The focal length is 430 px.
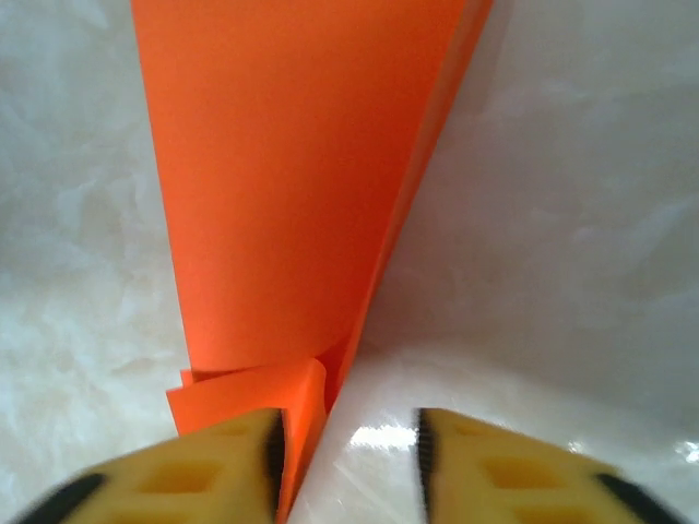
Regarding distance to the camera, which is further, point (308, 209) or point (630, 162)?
point (308, 209)

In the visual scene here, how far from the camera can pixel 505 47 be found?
0.098 m

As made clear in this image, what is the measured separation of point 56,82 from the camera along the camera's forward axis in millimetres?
148

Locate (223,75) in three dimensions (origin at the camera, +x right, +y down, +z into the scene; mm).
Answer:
(-36, -54, 120)

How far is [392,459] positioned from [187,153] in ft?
0.354

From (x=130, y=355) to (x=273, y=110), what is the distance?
3.98 inches

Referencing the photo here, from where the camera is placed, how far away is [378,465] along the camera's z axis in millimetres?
125

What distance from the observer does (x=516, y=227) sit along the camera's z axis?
0.103 metres

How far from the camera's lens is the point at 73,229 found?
0.154m

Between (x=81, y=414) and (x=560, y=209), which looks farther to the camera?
(x=81, y=414)

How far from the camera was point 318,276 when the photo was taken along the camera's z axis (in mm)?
121

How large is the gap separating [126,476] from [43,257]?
0.438ft

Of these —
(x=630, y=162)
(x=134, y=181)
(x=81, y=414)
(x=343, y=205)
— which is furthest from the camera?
(x=81, y=414)

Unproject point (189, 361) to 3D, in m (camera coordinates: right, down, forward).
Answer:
(-0.054, 0.032, 0.144)

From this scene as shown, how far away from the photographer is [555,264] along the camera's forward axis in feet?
0.332

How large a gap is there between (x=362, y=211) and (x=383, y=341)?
1.42 inches

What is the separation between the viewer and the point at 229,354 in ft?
0.442
